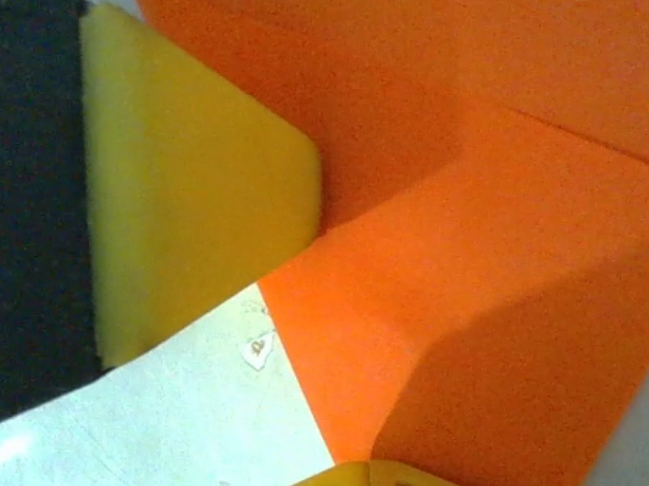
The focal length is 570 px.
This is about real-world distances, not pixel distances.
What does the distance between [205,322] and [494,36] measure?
2.96 inches

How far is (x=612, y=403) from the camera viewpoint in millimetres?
65

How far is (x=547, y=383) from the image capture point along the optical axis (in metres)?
0.069

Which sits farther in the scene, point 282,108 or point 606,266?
point 282,108

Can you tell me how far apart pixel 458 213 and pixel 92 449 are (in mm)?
128

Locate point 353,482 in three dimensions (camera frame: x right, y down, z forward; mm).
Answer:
(4, 35, 79)

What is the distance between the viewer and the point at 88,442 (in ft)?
0.507

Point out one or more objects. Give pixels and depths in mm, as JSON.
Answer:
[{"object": "paper", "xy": [527, 322], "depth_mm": 70}]

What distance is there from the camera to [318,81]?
84 millimetres

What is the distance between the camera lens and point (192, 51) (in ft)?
0.327

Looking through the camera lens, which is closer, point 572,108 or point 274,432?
point 572,108

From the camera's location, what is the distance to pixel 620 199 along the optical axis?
2.39 inches

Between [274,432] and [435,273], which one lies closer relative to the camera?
[435,273]

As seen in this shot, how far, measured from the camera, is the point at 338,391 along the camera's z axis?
0.093 m

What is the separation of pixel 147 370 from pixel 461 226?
0.087 metres

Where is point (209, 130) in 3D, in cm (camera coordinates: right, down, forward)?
(-1.2, -1.2, 6.3)

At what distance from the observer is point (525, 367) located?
7.1 cm

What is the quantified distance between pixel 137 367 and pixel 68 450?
5.4 centimetres
